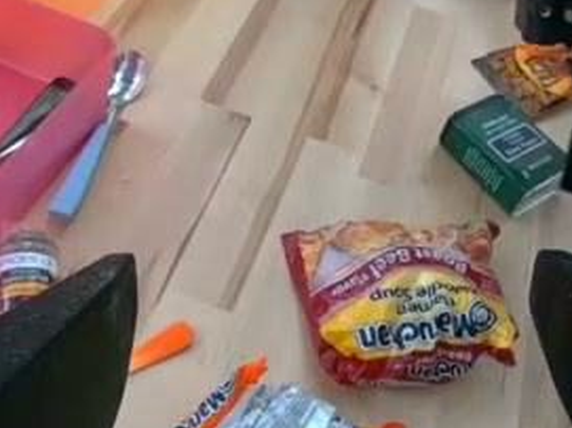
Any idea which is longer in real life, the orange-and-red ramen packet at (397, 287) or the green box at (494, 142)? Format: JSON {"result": "orange-and-red ramen packet"}
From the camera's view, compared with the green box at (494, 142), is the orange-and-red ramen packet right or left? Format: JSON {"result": "left"}
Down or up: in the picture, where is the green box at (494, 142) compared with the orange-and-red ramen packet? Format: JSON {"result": "up"}
